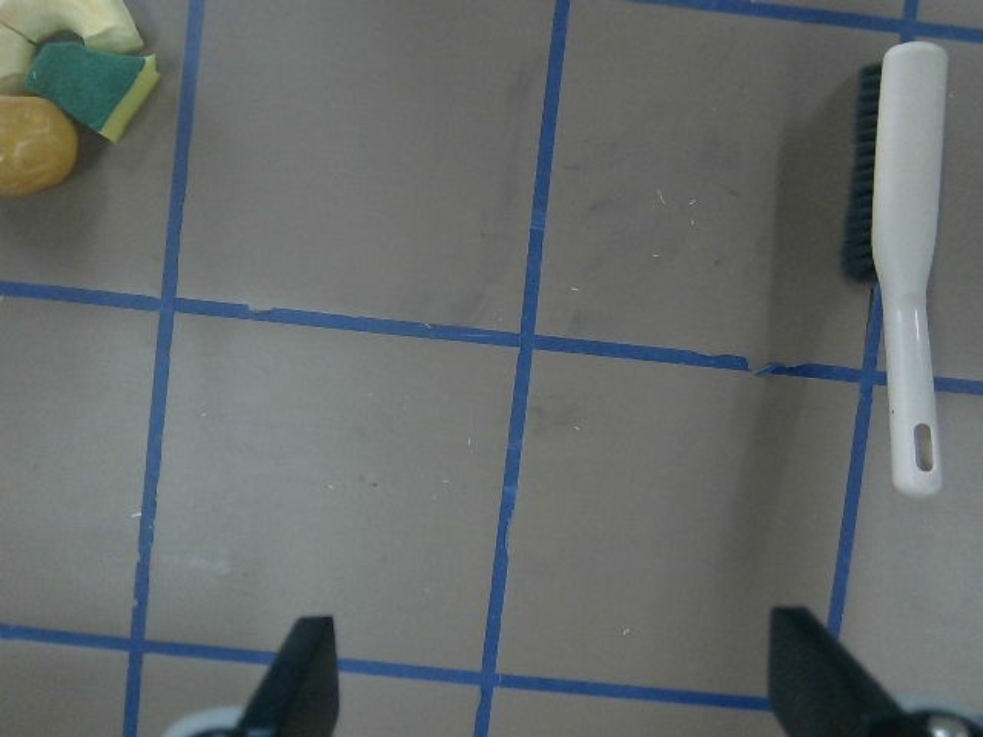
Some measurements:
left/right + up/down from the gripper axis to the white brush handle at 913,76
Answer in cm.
right 24.2, then up 20.9
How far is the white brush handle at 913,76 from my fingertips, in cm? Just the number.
43.8
